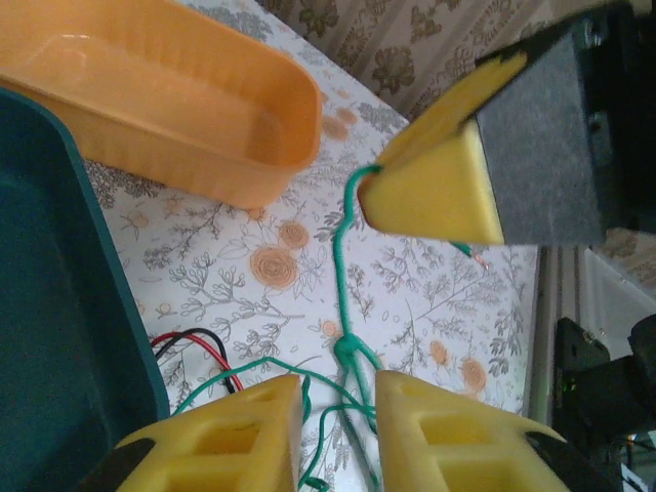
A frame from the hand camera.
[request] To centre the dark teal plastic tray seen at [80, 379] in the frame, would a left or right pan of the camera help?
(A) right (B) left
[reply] B
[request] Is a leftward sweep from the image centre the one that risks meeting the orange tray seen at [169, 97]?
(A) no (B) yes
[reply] B
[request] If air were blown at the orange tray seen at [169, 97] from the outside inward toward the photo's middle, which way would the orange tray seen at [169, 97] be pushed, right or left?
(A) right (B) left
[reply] A
